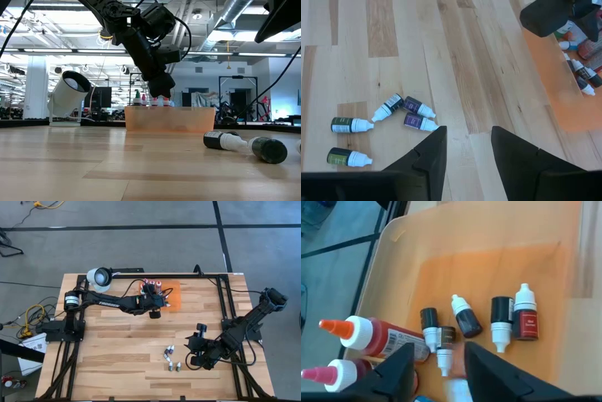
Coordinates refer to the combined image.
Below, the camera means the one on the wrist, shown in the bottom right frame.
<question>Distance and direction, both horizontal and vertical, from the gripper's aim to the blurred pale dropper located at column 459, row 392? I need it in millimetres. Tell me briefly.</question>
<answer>Translate 25 mm right and 83 mm down.</answer>
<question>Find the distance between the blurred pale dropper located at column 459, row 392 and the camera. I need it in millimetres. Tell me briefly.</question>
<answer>204 mm or so.</answer>
